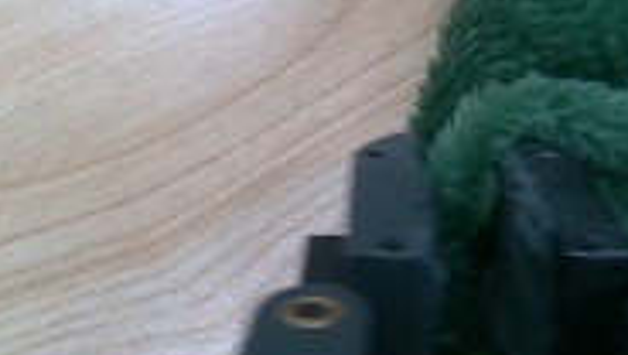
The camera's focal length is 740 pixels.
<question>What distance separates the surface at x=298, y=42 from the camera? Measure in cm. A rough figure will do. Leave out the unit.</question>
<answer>13</answer>
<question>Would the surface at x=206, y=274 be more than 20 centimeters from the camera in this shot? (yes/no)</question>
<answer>no</answer>
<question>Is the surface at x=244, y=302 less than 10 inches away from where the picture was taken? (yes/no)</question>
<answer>yes</answer>
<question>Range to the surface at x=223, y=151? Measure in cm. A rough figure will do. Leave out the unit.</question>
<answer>12</answer>
